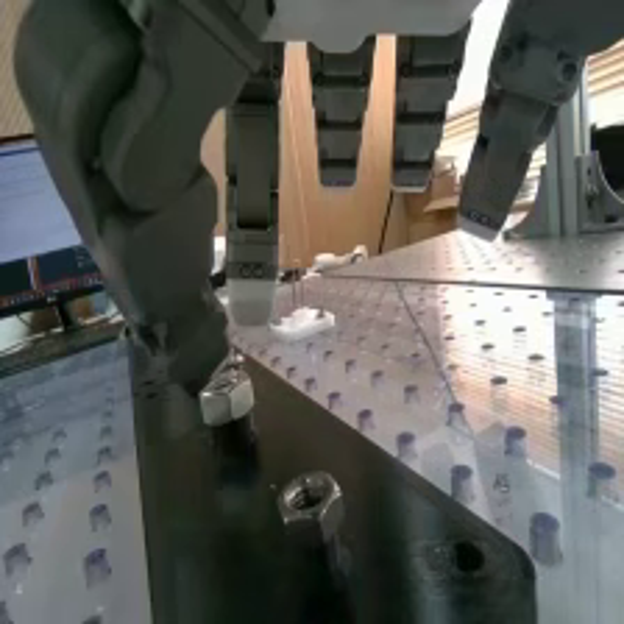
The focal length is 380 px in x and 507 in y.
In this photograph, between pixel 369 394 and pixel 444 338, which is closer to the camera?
pixel 369 394

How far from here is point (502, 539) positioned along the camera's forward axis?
0.264 feet

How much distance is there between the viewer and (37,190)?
93.2 cm

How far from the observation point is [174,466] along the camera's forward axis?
5.42 inches

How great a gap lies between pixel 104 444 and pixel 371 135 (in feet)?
10.84

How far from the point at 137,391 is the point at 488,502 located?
19.6 cm

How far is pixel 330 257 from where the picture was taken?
2801 mm

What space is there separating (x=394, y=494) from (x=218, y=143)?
2589 millimetres

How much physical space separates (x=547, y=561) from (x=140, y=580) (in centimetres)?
10.1

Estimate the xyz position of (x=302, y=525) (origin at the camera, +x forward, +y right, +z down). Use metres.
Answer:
(0.076, -0.003, 0.032)

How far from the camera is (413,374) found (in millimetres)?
179

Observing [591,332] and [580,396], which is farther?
[591,332]

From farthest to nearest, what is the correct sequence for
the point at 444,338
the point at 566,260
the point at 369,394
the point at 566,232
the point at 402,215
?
the point at 402,215
the point at 566,232
the point at 566,260
the point at 444,338
the point at 369,394

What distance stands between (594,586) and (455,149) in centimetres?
329.1

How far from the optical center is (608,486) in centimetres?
9.6

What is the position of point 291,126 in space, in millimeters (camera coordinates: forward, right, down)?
(2832, -184, -1031)

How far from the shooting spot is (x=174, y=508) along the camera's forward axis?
0.12 meters

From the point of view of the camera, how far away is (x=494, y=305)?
244 mm

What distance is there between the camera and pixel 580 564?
7.9 centimetres

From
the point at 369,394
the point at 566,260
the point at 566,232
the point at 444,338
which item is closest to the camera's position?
the point at 369,394

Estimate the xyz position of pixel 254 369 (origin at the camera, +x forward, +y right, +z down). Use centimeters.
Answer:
(21.4, -3.4, 2.5)

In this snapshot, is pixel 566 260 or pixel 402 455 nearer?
pixel 402 455

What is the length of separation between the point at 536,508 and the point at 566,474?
15 millimetres
